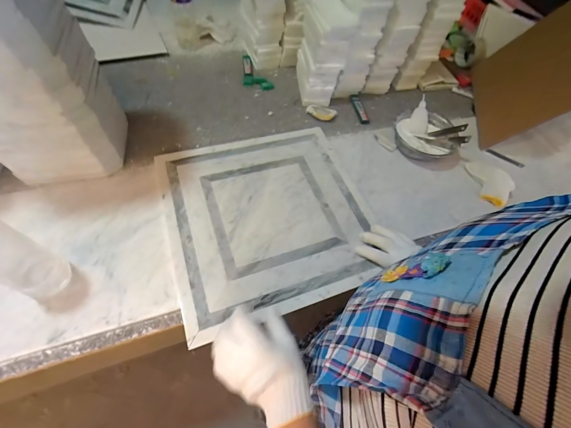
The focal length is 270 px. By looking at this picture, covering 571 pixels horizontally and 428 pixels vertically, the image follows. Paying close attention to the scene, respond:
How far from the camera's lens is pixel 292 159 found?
625 mm

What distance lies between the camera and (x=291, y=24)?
2.635 ft

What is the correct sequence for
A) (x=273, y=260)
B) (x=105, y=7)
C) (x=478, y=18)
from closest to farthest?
1. (x=273, y=260)
2. (x=105, y=7)
3. (x=478, y=18)

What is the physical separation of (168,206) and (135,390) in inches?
37.70

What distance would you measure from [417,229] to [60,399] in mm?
1361

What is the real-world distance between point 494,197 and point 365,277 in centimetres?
39.2

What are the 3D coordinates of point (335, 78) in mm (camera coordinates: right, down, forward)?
(136, -366, 718)

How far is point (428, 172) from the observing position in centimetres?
65.2

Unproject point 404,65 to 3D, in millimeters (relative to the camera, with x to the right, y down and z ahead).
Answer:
(347, -434, 775)

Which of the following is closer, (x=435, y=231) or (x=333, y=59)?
(x=435, y=231)

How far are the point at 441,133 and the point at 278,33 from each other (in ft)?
1.840

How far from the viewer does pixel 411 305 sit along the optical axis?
191 millimetres

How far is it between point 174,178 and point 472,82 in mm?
937

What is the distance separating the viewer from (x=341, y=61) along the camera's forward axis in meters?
0.694

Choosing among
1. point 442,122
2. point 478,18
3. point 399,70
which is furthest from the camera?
point 478,18

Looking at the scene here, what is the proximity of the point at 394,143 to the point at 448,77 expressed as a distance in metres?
0.375

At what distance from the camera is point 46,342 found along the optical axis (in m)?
0.390

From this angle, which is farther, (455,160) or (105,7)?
(105,7)

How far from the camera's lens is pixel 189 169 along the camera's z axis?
57.5cm

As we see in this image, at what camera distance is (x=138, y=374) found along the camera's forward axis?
1.082m

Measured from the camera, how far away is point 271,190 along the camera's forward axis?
571 millimetres

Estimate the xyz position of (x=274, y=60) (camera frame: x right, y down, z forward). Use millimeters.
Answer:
(-36, -491, 854)

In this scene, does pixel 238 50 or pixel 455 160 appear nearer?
pixel 455 160
